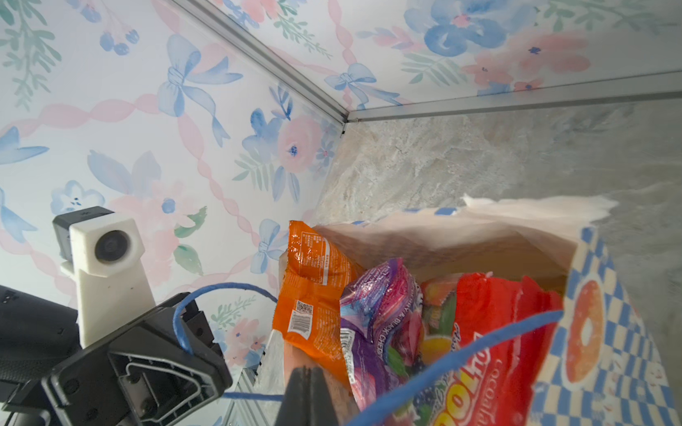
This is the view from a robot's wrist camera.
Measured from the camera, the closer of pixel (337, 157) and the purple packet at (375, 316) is the purple packet at (375, 316).
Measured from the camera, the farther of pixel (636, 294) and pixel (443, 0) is pixel (443, 0).
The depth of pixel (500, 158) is 17.5 inches.
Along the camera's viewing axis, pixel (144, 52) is 19.4 inches out.
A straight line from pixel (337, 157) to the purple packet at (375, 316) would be 22.3 inches long.
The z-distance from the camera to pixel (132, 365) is 5.9 inches.
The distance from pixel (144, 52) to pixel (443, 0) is 20.1 inches.
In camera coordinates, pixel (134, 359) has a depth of 5.9 inches.
